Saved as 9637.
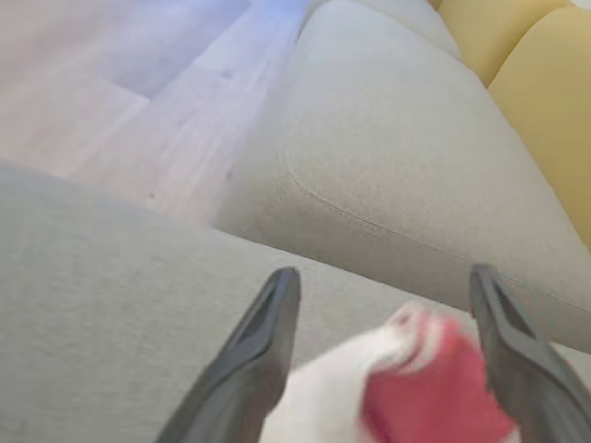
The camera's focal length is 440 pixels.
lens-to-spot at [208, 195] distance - 96.4 cm
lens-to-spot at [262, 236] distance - 50.6 cm
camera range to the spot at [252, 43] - 175.8 cm
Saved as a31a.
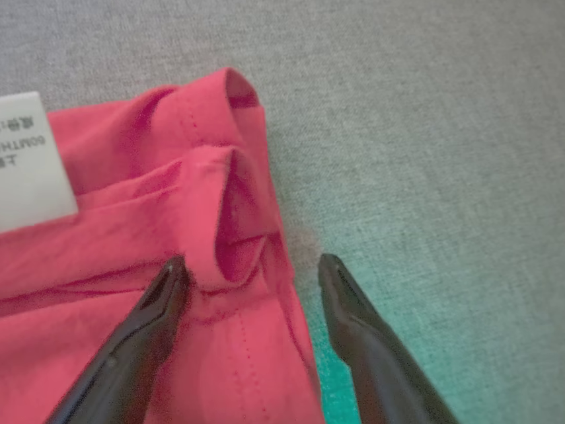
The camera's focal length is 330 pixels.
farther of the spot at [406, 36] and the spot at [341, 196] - The spot at [406, 36]
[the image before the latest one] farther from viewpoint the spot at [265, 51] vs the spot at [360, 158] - The spot at [265, 51]
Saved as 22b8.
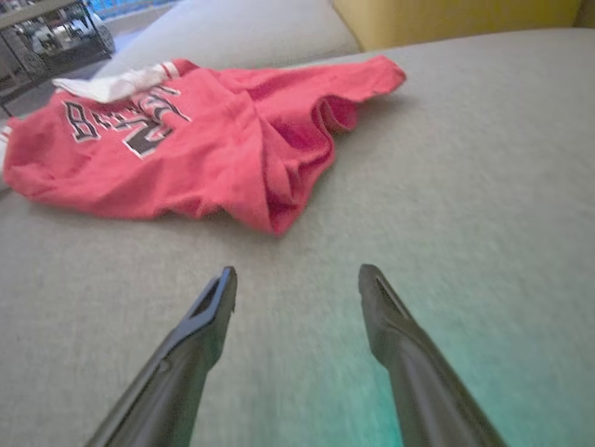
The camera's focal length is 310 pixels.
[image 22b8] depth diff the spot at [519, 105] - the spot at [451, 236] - 8.0 cm
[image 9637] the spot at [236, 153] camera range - 112.1 cm
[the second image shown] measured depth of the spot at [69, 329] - 8.8 cm
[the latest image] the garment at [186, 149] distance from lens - 19.0 cm
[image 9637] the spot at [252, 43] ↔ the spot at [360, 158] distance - 136.8 cm
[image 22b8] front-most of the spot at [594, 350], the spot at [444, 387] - The spot at [444, 387]
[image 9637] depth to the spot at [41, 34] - 120.6 cm
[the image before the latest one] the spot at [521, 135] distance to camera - 13.1 cm
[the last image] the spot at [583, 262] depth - 13.5 cm
